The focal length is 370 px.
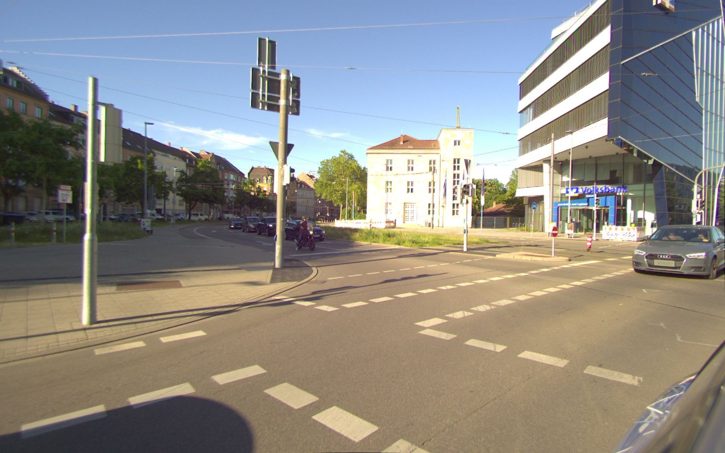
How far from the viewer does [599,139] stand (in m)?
33.1

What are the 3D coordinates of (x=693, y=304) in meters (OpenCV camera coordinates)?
(6.01, 1.42, 6.70)

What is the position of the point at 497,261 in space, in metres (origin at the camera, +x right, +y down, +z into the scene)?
(5.18, 1.38, 13.85)

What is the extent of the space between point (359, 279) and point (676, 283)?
762 cm

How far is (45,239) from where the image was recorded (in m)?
18.0

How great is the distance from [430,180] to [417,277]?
53.8m

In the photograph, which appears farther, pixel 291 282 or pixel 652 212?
pixel 652 212

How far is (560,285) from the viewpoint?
863 cm

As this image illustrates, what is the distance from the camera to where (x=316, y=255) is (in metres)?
17.0

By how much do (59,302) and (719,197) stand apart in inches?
2131

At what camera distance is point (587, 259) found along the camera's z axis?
14395mm

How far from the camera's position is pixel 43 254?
13131 mm

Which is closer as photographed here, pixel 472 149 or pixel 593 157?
pixel 593 157

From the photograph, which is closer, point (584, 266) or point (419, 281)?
point (419, 281)

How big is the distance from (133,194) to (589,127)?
5882 centimetres

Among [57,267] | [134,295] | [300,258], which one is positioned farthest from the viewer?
[300,258]

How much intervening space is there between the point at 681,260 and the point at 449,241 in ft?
45.4

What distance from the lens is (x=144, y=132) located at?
29715mm

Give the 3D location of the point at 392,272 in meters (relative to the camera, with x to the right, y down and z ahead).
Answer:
(1.06, 1.46, 11.30)

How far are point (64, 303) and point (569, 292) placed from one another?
968cm

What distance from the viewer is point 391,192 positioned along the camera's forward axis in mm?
62982

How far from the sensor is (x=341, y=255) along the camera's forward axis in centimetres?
1683

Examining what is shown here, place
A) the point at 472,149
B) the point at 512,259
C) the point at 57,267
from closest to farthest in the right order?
the point at 57,267
the point at 512,259
the point at 472,149
